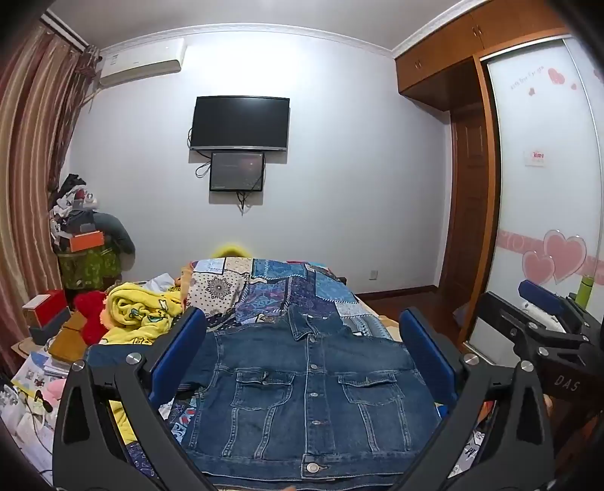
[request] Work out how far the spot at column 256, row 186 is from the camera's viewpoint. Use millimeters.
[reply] 1598 mm
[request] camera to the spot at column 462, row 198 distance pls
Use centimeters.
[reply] 184.3 cm
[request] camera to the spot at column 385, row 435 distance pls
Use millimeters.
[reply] 242 mm
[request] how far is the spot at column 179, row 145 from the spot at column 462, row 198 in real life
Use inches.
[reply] 99.8 in
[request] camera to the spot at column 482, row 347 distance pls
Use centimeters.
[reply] 103.0 cm
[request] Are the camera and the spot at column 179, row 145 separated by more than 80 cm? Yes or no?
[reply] yes
